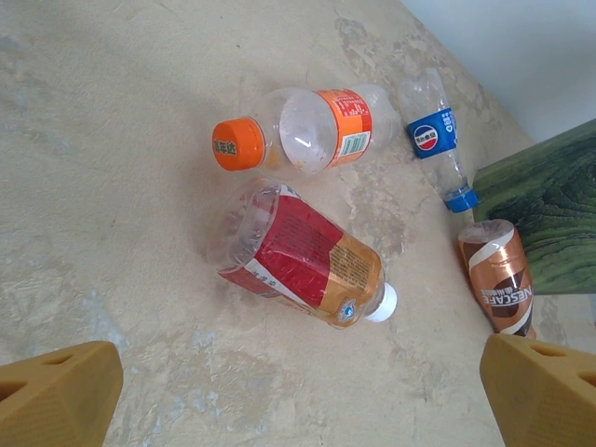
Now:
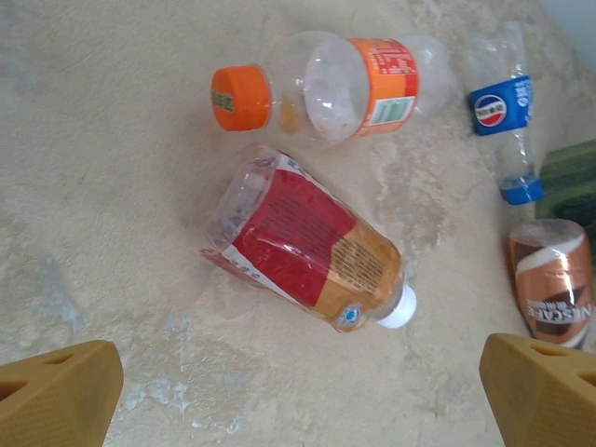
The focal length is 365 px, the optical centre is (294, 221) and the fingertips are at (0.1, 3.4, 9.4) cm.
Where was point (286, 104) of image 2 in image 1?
[273, 146]
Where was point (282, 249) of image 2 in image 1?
[292, 257]
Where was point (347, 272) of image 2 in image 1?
[343, 272]
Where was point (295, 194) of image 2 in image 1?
[297, 213]
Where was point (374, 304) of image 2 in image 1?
[365, 298]
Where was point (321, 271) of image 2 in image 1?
[323, 273]
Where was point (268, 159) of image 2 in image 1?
[272, 188]
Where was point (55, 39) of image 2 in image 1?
[81, 110]
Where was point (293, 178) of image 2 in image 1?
[293, 201]
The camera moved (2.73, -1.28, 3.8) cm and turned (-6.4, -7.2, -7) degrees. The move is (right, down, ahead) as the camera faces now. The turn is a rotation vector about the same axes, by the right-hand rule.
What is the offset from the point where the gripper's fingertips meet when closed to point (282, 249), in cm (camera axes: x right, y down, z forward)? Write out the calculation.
Match in image 1: (292, 257)
Lens distortion: small
With the camera's turn undone = (292, 257) rotated by (6.4, 7.2, 7) degrees = (336, 219)
Parallax in x = 336 - 282 = 54 px
Pixels from centre = 336 - 294 = 42 px
Depth = (focal length · move right - pixels from centre · move ahead) / parallax = (365 · 2.73 - 42 · 3.8) / 54 = (996.45 - 159.6) / 54 = 836.85 / 54 = 15.5 cm
Right of the camera = (x - centre x) · depth / focal length = (282 - 294) · 15.5 / 365 = -0.5 cm
Down from the camera = (y - centre y) · depth / focal length = (249 - 221) · 15.5 / 365 = 1.2 cm
From the fingertips = (right, down, depth) - fingertips = (-0.5, 1.2, 15.5) - (0.1, 3.4, 9.4) = (-0.6, -2.2, 6.1) cm
Would the fingertips close on that exact spot? no
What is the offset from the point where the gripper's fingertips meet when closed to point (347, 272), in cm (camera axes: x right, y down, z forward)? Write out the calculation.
Match in image 1: (343, 272)
Lens distortion: small
With the camera's turn undone = (343, 272) rotated by (6.4, 7.2, 7) degrees = (386, 240)
Parallax in x = 386 - 347 = 39 px
Pixels from centre = 386 - 294 = 92 px
Depth = (focal length · move right - pixels from centre · move ahead) / parallax = (365 · 2.73 - 92 · 3.8) / 39 = (996.45 - 349.6) / 39 = 646.85 / 39 = 16.6 cm
Right of the camera = (x - centre x) · depth / focal length = (347 - 294) · 16.6 / 365 = 2.4 cm
Down from the camera = (y - centre y) · depth / focal length = (272 - 221) · 16.6 / 365 = 2.3 cm
From the fingertips = (right, down, depth) - fingertips = (2.4, 2.3, 16.6) - (0.1, 3.4, 9.4) = (2.3, -1.1, 7.2) cm
Would the fingertips close on that exact spot? no
